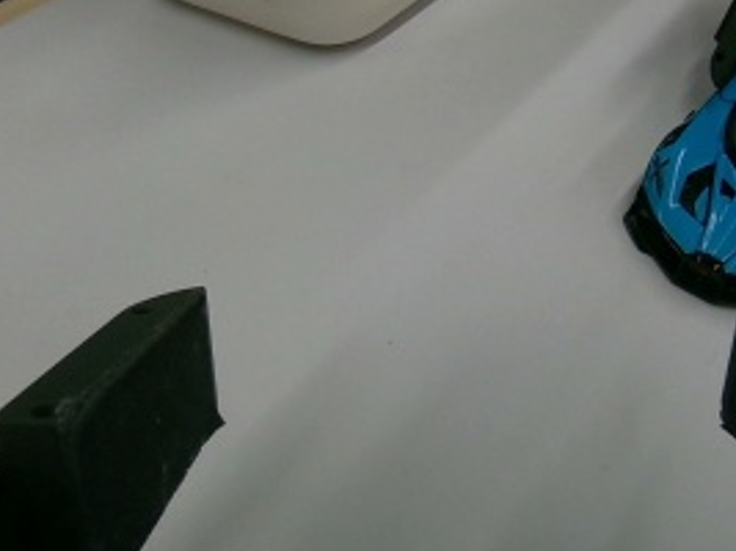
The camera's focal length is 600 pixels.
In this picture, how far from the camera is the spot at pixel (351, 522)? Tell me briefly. The spot at pixel (351, 522) sits 15.7 cm from the camera.
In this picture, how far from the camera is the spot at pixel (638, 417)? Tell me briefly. The spot at pixel (638, 417) sits 16.0 cm from the camera.
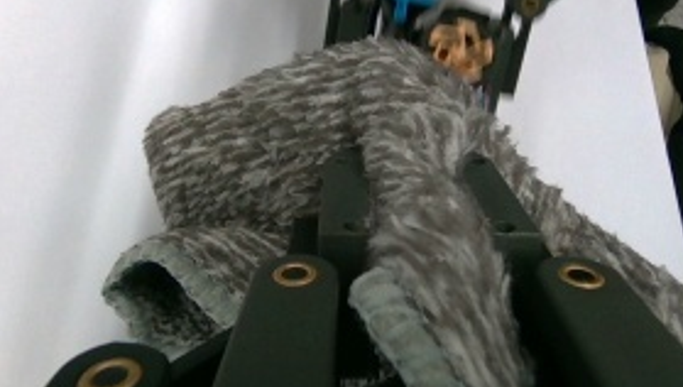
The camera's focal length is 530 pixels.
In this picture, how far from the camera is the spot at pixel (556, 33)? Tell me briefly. The spot at pixel (556, 33) sits 21.5 cm from the camera.
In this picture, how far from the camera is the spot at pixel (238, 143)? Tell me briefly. The spot at pixel (238, 143) sits 10.8 cm from the camera.
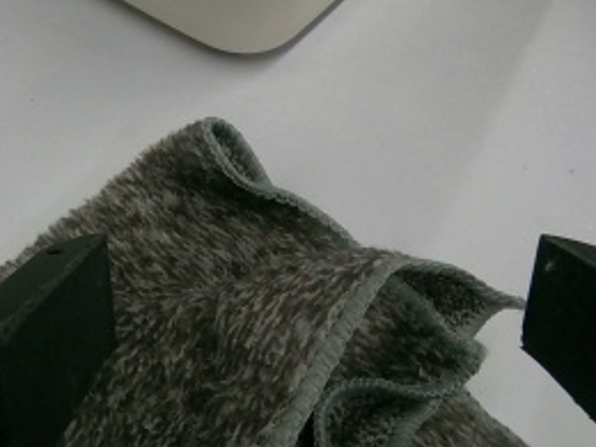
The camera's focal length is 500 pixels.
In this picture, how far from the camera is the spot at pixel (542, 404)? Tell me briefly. The spot at pixel (542, 404) sits 16.4 cm from the camera.
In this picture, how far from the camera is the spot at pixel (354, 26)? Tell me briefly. The spot at pixel (354, 26) sits 25.1 cm from the camera.
